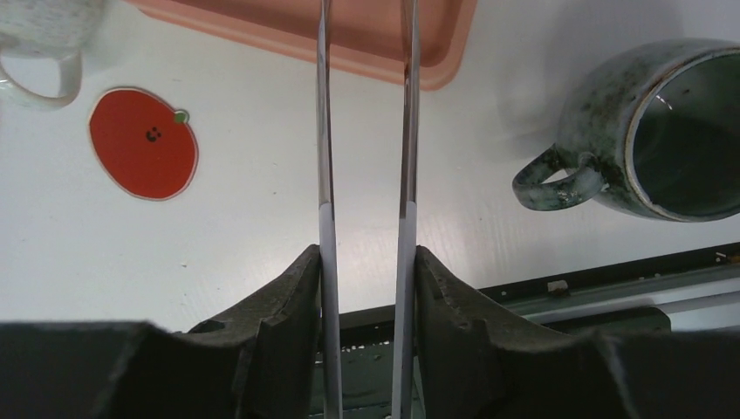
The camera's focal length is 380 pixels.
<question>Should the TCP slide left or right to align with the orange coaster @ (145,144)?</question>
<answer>Left</answer>
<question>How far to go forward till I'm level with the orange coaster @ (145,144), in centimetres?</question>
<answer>13.8 centimetres</answer>
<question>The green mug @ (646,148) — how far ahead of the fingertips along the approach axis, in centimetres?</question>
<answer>10.6 centimetres</answer>
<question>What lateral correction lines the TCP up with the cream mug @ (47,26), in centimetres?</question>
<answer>Left 18.8 centimetres</answer>
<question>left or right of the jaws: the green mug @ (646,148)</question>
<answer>Right</answer>
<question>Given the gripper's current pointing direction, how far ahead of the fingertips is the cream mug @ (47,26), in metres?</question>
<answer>0.140 metres</answer>
